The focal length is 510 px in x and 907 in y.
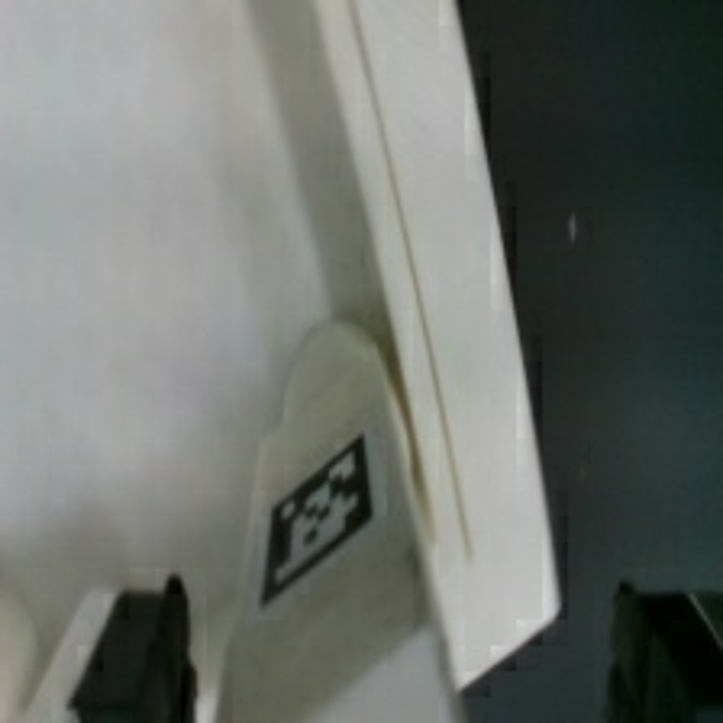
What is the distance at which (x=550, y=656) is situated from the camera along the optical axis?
0.177 metres

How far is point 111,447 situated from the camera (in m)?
0.147

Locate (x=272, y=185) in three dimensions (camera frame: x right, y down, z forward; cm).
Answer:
(-2.6, -2.6, 14.0)

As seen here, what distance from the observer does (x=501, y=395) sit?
12.7cm

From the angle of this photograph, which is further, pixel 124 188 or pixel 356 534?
pixel 124 188

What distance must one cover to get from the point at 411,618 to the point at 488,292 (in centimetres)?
6.7

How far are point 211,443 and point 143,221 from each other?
4.0 cm

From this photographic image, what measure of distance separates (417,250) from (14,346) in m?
0.111

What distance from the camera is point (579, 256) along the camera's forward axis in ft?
0.506

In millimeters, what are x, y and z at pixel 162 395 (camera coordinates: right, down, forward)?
(-58, 6, 146)

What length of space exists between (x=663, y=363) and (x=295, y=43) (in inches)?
4.95

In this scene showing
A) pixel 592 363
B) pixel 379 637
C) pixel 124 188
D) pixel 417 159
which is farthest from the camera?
pixel 592 363

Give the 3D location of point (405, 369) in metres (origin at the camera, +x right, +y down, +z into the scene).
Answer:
(0.009, 0.002, 0.125)

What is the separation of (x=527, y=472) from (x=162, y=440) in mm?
102

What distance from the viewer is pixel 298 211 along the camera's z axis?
0.142 m

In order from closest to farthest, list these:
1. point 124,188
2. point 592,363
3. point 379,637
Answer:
1. point 379,637
2. point 124,188
3. point 592,363

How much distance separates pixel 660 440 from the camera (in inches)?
6.57

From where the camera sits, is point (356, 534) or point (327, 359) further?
point (327, 359)

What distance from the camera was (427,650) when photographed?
64 millimetres

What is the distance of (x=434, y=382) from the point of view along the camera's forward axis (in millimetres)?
126

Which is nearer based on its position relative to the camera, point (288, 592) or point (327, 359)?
point (288, 592)

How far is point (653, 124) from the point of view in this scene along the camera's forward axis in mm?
150

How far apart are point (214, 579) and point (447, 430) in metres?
0.077
